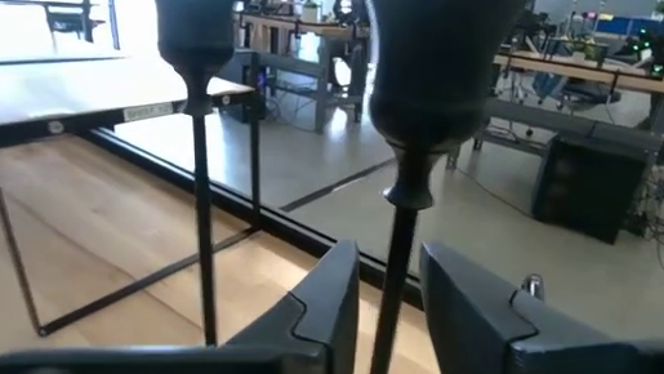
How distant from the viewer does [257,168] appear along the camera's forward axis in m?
0.416

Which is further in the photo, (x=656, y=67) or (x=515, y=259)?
(x=656, y=67)

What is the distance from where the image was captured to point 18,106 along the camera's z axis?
27.3 centimetres

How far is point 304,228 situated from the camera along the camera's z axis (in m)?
0.420

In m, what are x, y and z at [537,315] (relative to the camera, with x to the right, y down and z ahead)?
(0.033, 0.021, 0.066)

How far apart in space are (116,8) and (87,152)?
15.696 feet

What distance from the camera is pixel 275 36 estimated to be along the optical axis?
3.737 metres

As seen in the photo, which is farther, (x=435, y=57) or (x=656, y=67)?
(x=656, y=67)

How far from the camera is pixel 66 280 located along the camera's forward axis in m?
0.349

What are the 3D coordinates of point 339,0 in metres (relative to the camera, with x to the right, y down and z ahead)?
(0.069, -1.560, 3.517)

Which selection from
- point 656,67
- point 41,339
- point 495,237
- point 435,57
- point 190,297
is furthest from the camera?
point 656,67

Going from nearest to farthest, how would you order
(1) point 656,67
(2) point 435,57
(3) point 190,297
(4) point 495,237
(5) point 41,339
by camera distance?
1. (2) point 435,57
2. (5) point 41,339
3. (3) point 190,297
4. (4) point 495,237
5. (1) point 656,67

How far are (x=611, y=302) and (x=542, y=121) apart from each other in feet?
3.831

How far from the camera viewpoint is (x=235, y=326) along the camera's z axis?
31.4cm

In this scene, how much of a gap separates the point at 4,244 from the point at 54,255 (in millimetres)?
52

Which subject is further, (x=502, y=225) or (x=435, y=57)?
(x=502, y=225)

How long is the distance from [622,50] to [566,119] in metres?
0.624

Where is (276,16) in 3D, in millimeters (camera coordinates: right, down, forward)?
(-475, -1480, 3673)

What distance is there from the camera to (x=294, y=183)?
8.562ft

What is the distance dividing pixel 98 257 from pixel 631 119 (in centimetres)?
302.4

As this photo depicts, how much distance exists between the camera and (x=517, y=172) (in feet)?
10.009

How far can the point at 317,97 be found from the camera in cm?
348.7

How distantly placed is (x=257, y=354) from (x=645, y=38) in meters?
3.169
